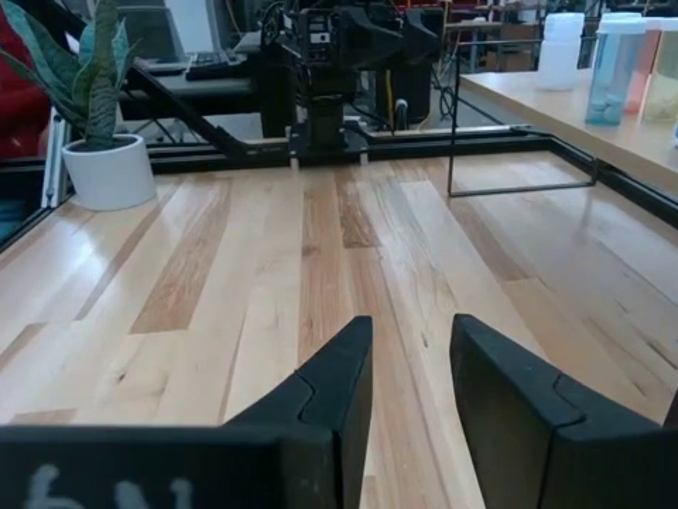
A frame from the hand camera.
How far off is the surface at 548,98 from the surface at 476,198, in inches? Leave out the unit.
8.3
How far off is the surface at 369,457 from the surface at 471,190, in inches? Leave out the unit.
16.8
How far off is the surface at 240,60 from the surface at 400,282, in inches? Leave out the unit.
34.7
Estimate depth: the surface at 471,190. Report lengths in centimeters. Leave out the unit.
60.0
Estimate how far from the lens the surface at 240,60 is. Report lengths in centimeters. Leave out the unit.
109.7
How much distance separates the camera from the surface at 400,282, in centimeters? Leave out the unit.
41.5
